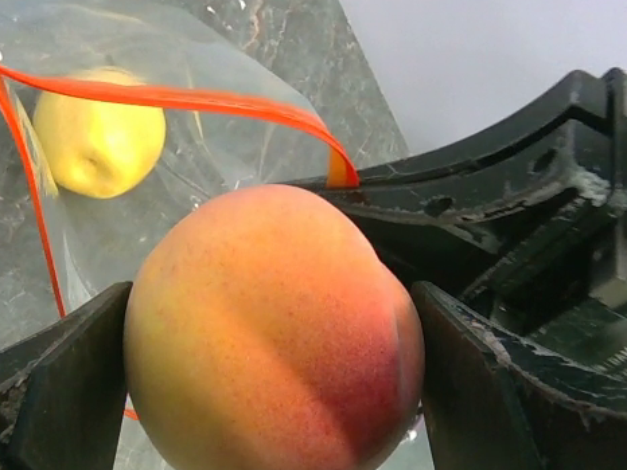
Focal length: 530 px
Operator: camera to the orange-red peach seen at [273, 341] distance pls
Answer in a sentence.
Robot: The range from the camera to the orange-red peach seen at [273, 341] is 9.9 centimeters.
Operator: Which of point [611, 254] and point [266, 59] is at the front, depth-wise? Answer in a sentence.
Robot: Checking point [611, 254] against point [266, 59], the one with less depth is point [611, 254].
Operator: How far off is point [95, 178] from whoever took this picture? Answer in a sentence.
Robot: In this image, the depth of point [95, 178] is roughly 29.6 centimeters.
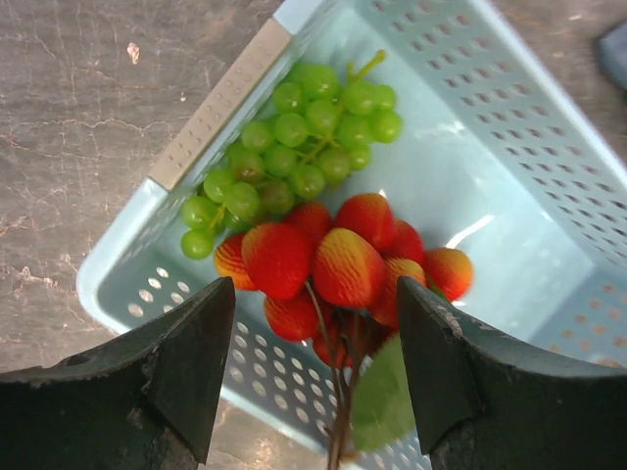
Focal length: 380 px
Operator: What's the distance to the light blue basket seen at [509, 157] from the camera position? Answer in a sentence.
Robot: From the viewpoint of this photo, the light blue basket seen at [509, 157] is 24.9 centimeters away.
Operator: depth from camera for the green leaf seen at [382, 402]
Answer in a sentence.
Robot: The green leaf seen at [382, 402] has a depth from the camera of 17.4 centimeters.
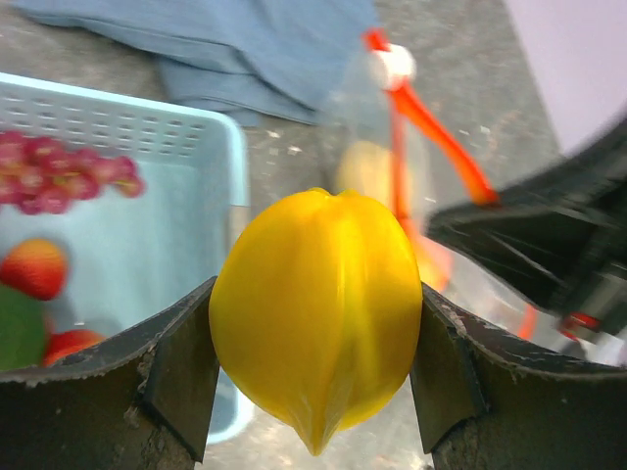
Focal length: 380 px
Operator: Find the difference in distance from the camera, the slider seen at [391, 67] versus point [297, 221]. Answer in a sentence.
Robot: The depth of the slider seen at [391, 67] exceeds that of point [297, 221] by 4.9 centimeters.
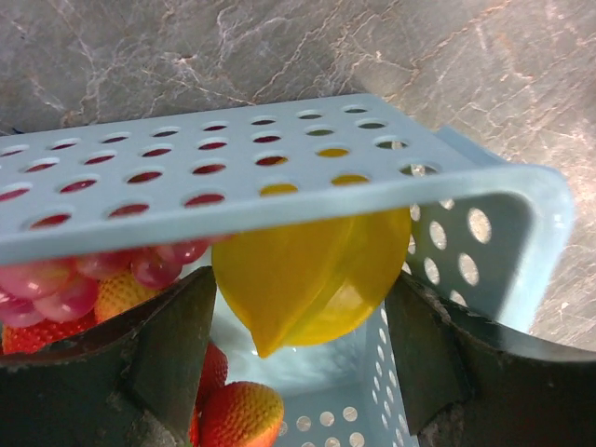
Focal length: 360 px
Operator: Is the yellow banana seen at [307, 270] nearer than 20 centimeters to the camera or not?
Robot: Yes
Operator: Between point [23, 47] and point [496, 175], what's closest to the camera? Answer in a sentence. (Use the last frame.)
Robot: Point [23, 47] and point [496, 175] differ in depth, and the closer of them is point [496, 175].
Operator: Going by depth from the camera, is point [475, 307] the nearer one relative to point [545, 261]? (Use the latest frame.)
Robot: No
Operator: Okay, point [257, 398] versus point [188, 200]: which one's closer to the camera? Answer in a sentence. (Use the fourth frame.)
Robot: Out of point [257, 398] and point [188, 200], closest to the camera is point [188, 200].
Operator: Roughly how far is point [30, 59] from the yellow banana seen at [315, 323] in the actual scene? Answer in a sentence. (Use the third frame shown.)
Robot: The straight-line distance between point [30, 59] and the yellow banana seen at [315, 323] is 32.4 centimeters.
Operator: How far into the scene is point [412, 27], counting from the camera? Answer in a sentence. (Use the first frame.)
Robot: The z-distance from the camera to point [412, 27] is 65.4 centimeters.
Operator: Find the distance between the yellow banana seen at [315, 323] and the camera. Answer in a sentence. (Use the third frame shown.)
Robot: The yellow banana seen at [315, 323] sits 9.4 centimeters from the camera.
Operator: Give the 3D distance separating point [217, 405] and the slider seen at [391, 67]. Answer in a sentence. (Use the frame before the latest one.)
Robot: The estimated distance from the slider seen at [391, 67] to point [217, 405] is 22.4 centimeters.
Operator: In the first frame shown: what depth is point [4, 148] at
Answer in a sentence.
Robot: The depth of point [4, 148] is 30.5 centimeters.
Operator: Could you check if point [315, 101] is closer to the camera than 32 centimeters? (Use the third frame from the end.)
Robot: Yes
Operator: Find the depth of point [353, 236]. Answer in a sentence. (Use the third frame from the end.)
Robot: Point [353, 236] is at a depth of 18.5 centimeters.
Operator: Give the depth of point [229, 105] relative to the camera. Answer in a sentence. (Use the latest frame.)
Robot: Looking through the camera, point [229, 105] is about 12.9 centimeters away.
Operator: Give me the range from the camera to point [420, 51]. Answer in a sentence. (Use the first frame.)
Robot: The picture puts point [420, 51] at a depth of 66.5 centimeters.
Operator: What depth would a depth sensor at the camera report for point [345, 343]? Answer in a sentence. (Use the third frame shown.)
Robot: Relative to the camera, point [345, 343] sits at a depth of 9.3 centimeters.
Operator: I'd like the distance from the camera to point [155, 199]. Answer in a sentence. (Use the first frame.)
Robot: Along the camera's viewing axis, point [155, 199] is 38.3 centimeters out.
